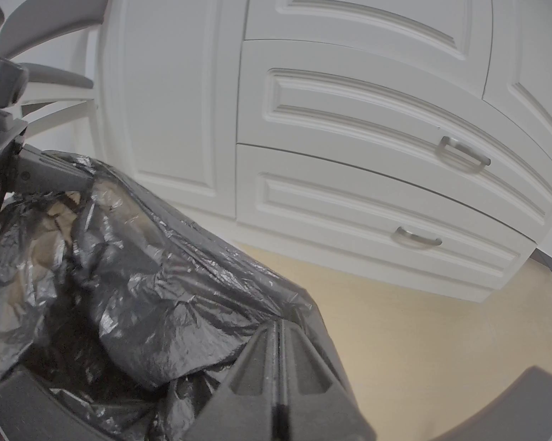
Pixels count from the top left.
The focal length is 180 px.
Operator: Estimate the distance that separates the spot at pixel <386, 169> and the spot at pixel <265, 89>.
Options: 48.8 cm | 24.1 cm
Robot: 24.1 cm
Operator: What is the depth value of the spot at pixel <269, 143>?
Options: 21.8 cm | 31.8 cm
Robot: 31.8 cm
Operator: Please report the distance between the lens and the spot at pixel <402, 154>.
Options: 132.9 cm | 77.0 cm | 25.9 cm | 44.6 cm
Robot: 25.9 cm
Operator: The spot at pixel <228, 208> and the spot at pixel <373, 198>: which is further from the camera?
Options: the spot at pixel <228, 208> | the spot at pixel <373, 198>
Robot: the spot at pixel <228, 208>
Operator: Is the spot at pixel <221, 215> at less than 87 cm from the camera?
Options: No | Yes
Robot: Yes
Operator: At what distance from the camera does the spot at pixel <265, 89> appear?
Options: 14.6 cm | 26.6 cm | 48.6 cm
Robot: 26.6 cm
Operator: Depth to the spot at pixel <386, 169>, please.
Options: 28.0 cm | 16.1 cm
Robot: 28.0 cm
